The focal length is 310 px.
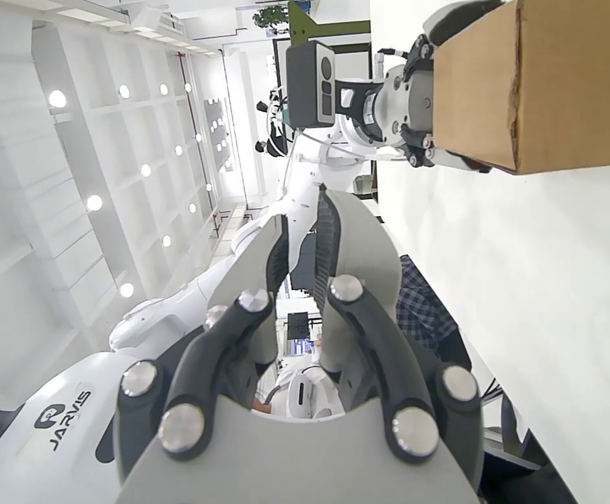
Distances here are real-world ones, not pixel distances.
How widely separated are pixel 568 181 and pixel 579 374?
0.471ft

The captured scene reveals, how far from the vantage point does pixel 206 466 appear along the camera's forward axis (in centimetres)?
5.5

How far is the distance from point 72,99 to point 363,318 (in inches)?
215.97

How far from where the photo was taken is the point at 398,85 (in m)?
0.253

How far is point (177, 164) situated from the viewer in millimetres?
6180

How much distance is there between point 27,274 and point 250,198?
3.930 meters

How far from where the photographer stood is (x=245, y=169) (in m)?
6.503

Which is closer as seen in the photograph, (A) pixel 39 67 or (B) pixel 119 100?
(A) pixel 39 67

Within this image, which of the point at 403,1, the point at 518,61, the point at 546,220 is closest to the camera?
the point at 518,61

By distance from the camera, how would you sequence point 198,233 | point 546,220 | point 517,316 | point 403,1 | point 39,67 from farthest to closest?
point 198,233
point 39,67
point 403,1
point 517,316
point 546,220

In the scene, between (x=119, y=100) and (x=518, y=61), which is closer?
(x=518, y=61)

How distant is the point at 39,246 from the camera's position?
150.49 inches

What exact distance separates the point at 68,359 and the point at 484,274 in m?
4.945

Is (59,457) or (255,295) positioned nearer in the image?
(255,295)

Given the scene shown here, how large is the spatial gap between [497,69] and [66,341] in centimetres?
501.2

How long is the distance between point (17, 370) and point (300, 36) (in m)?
4.671

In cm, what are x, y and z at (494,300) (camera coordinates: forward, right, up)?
(32.5, 20.2, -5.2)

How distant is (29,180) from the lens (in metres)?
3.666

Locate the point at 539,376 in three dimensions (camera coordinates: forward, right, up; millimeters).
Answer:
(271, 209, -112)

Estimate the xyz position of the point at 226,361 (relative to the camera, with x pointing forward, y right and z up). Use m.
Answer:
(0.075, -0.018, -0.025)

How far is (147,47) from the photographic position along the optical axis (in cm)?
526.5

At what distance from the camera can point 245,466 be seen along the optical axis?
2.18 inches

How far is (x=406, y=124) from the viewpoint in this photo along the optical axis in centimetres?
25.1
